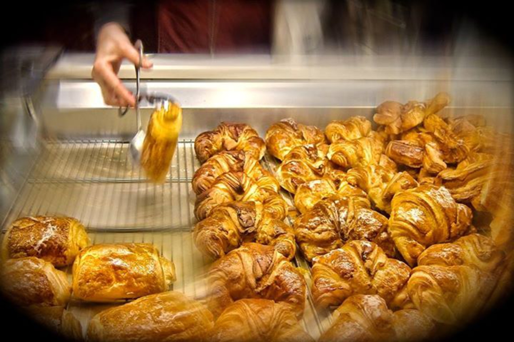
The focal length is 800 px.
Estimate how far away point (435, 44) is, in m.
0.97
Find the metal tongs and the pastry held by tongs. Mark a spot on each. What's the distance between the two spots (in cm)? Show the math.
Metal tongs: pixel (139, 99), depth ≈ 103.7 cm
Pastry held by tongs: pixel (161, 140), depth ≈ 106.3 cm
Difference in the image plane ≈ 6.0 cm
Depth difference = 106.3 − 103.7 = 2.6 cm
Distance = √(difference in the image plane² + depth difference²) = √(6.0² + 2.6²) = 6.5 cm
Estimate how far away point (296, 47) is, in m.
1.06
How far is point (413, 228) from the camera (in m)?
1.18
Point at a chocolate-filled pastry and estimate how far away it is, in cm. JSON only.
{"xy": [120, 272], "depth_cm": 106.2}
